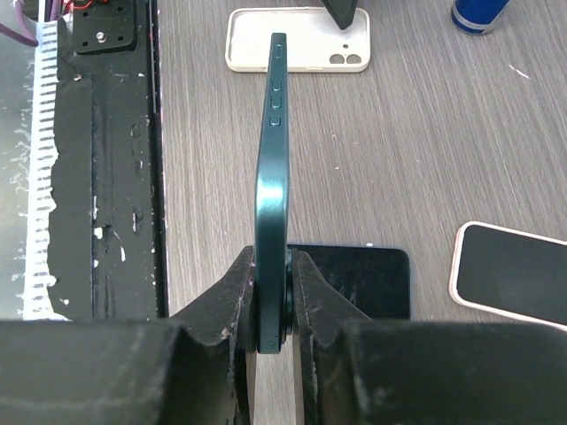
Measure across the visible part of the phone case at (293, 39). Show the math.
Actual size ≈ 15.5 cm
Endpoints: (227, 39), (369, 39)
Apparent size = 369 − 227 = 142 px
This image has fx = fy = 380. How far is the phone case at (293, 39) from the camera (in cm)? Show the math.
Depth = focal length × actual size ÷ apparent size = 380 × 15.5 ÷ 142 = 41.5 cm
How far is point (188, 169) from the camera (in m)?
0.385
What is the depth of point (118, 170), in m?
0.389
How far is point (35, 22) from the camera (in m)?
0.442
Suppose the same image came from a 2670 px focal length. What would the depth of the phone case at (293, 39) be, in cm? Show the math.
Depth = focal length × actual size ÷ apparent size = 2670 × 15.5 ÷ 142 = 291.4 cm
